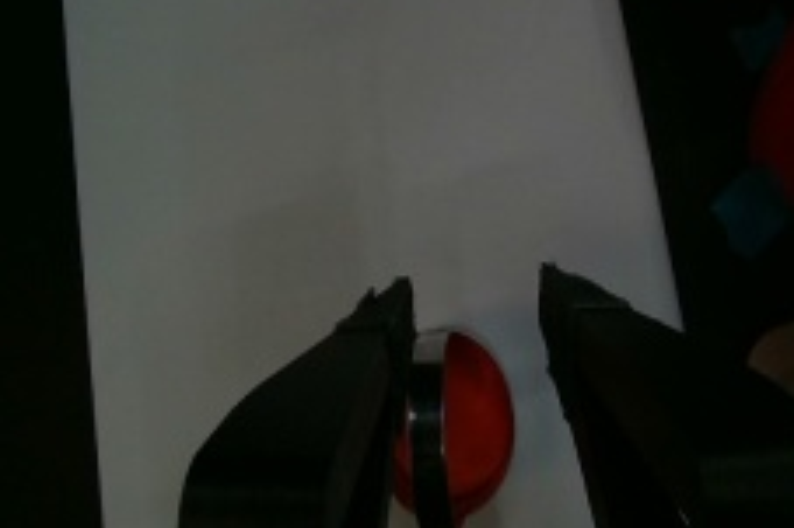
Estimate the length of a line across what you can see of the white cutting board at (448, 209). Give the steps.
Real size ~ 26.3 cm
Edge pixels: (86, 238), (651, 194)
Apparent size = sqrt((651 - 86)**2 + (238 - 194)**2) = 567 px
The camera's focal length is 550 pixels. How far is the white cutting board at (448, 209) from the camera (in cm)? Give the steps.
Distance from the camera = focal length * real size / apparent size = 550 * 26.3 / 567 = 25.5 cm
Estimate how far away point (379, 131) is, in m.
0.249
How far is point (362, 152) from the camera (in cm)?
24.9
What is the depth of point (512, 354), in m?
0.233
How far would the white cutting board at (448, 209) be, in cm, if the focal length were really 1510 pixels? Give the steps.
Distance from the camera = focal length * real size / apparent size = 1510 * 26.3 / 567 = 70.0 cm
